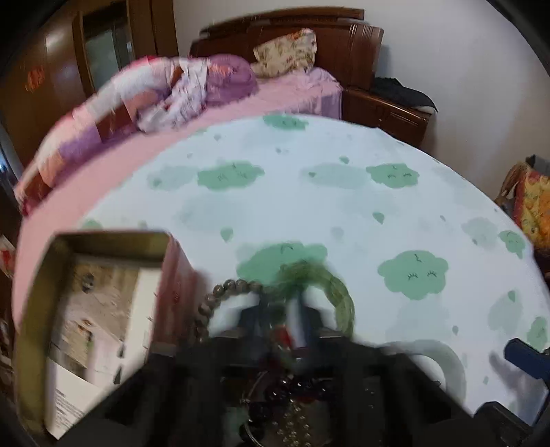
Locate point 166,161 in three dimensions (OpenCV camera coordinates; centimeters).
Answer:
(-14.1, -9.7, 23.0)

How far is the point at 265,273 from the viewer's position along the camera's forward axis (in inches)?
5.72

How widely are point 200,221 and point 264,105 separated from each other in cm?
80.6

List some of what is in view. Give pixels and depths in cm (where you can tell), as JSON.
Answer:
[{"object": "open tin box", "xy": [113, 241], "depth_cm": 12.7}, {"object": "green jade bangle", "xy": [339, 292]}, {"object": "brown bead bracelet", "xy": [220, 299]}, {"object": "cloud-print bedsheet", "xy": [309, 193], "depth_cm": 18.9}]

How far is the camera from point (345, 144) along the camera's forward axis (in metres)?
0.235

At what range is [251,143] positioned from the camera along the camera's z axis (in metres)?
0.238

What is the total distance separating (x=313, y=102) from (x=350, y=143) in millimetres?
817

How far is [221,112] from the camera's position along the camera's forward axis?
73.2cm

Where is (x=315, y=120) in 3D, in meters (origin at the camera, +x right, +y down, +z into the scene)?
(0.056, -0.171, 0.273)

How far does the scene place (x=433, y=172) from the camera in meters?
0.204

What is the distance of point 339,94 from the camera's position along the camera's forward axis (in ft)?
3.178

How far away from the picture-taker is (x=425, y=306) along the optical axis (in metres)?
0.120

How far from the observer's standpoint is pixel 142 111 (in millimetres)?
648

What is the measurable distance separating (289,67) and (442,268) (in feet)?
4.270

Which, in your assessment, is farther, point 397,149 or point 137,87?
point 137,87

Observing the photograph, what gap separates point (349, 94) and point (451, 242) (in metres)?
1.185

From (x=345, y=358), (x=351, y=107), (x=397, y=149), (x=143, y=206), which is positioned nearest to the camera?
(x=345, y=358)

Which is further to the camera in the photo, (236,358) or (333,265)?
(333,265)
